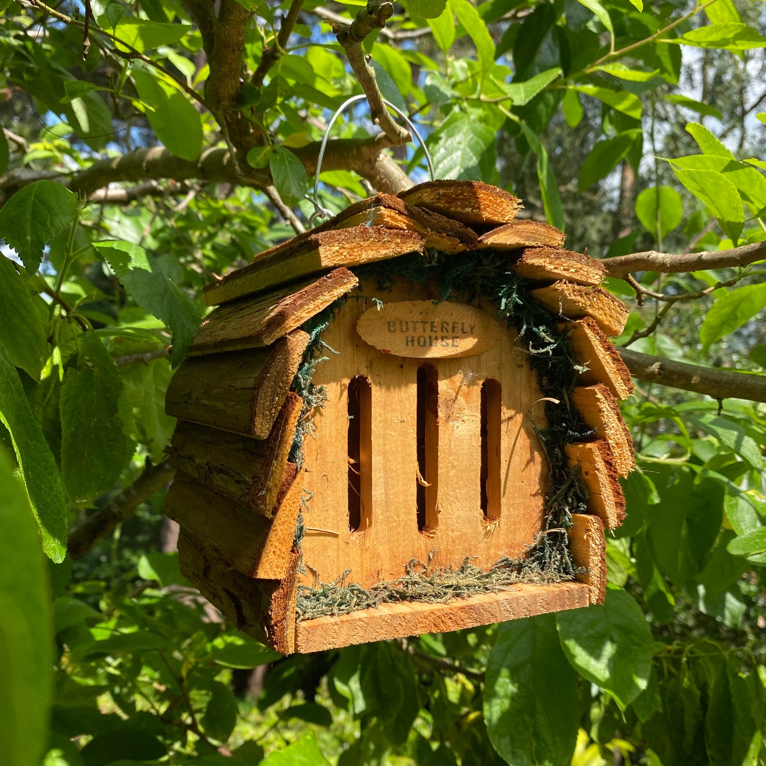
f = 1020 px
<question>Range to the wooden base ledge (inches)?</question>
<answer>17.9 in</answer>
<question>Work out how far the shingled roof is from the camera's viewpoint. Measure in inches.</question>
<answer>16.7 in</answer>
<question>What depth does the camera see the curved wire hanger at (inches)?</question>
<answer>19.9 in</answer>
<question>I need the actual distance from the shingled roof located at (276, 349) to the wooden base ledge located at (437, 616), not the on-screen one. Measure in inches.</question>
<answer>5.5 in</answer>
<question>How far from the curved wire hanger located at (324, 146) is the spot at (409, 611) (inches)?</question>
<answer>9.0 in</answer>
